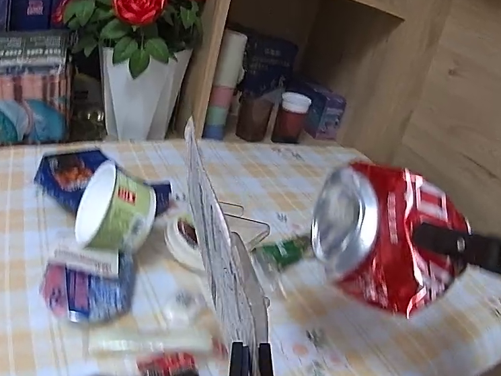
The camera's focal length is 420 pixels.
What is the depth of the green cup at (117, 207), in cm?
39.8
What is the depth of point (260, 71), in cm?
102.2
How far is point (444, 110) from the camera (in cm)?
85.3
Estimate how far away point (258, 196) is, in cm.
65.0
